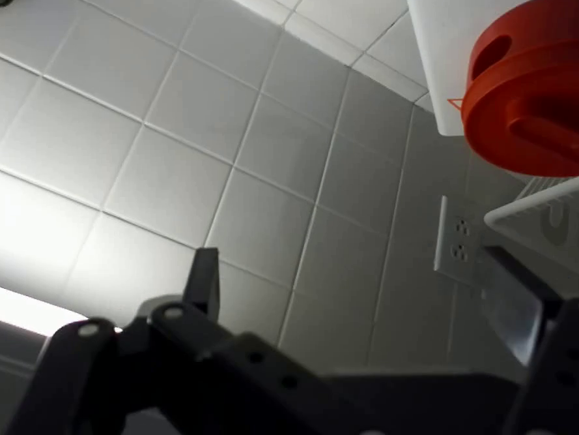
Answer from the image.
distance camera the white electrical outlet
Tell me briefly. Somewhere near 644 millimeters.
